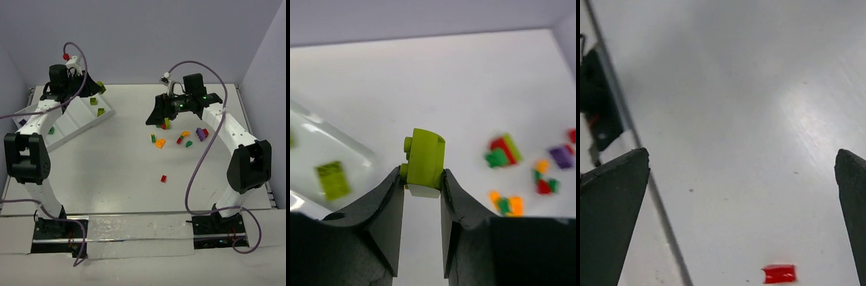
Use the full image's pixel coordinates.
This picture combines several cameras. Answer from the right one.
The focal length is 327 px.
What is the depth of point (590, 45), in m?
0.635
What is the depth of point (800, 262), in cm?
35.3
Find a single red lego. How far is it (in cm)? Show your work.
Position in the image: (778, 274)
Endpoints: (765, 274), (796, 273)
Size in pixels = √((796 − 765)² + (274 − 273)²) = 31 px
Actual size ≈ 3.4 cm
Distance = focal length × actual size / size in pixels = 327 × 3.4 / 31 = 35.9 cm
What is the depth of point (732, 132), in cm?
42.4
